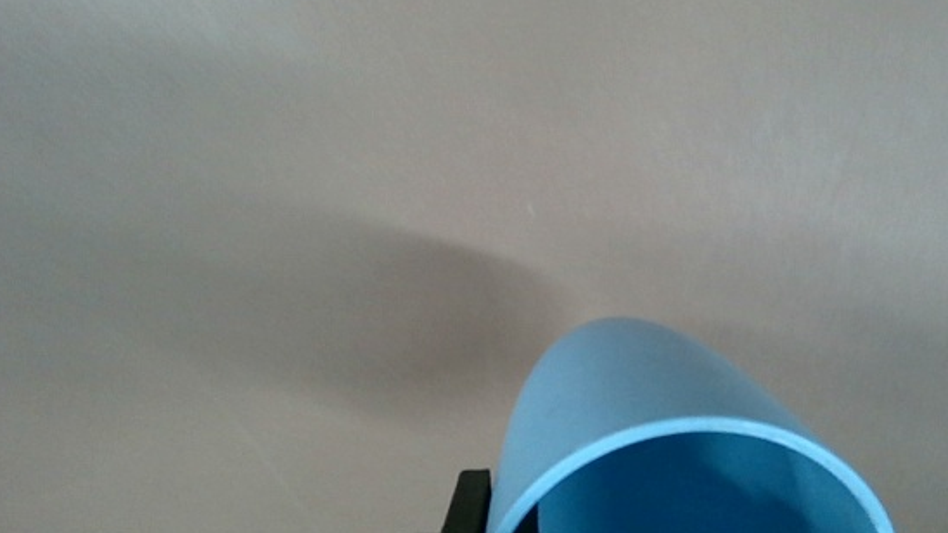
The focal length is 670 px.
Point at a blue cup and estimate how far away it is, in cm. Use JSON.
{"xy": [727, 511], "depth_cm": 18.5}
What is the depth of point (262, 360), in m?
0.285
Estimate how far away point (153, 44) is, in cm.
25.5
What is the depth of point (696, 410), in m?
0.118
